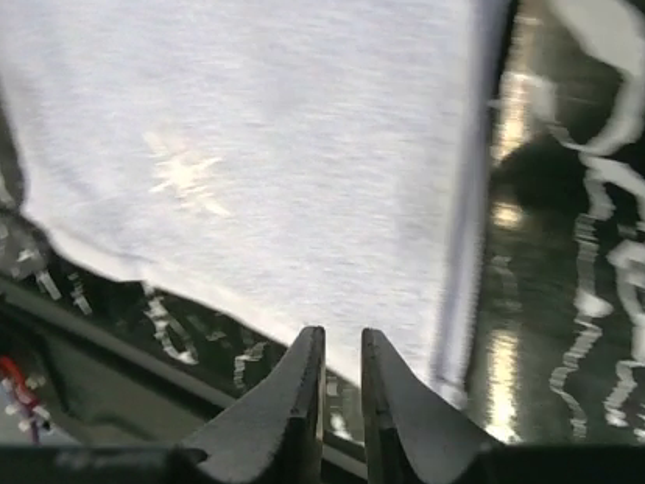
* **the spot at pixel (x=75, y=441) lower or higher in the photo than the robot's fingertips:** Lower.
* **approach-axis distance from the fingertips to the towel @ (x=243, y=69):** 9.2 cm.
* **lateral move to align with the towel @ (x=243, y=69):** Left 3.2 cm.
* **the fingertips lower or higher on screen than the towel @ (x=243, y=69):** Lower.
